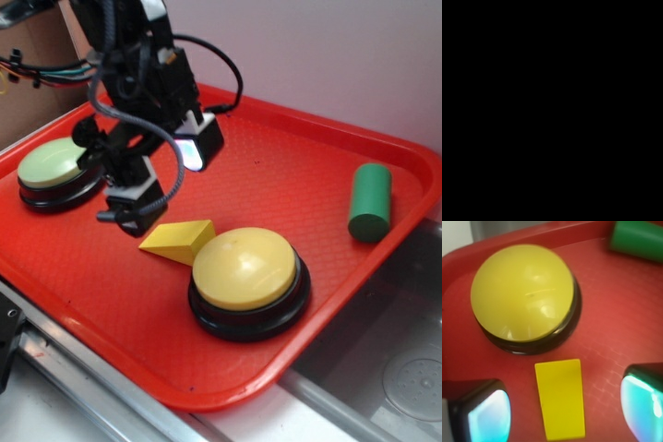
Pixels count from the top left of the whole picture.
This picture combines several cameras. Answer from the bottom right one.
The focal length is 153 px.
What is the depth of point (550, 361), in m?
0.123
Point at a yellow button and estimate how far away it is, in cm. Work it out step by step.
Pixel: (523, 292)
Edge pixels: (470, 293), (573, 293)
Size in the image = 573 - 470 = 103 px
Actual size: about 6.8 cm
Distance = focal length * actual size / size in the image = 153 * 6.8 / 103 = 10.1 cm
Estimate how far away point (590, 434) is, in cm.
11.5
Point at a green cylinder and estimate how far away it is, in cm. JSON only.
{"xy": [648, 242], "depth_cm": 12.0}
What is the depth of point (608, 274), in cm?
13.8
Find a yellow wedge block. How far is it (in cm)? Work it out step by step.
Pixel: (560, 398)
Edge pixels: (540, 402), (582, 398)
Size in the image = sqrt((582 - 540)^2 + (402 - 398)^2) = 42 px
Actual size: about 2.9 cm
Distance = focal length * actual size / size in the image = 153 * 2.9 / 42 = 10.6 cm
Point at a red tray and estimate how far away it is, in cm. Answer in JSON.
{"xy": [621, 332], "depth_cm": 13.0}
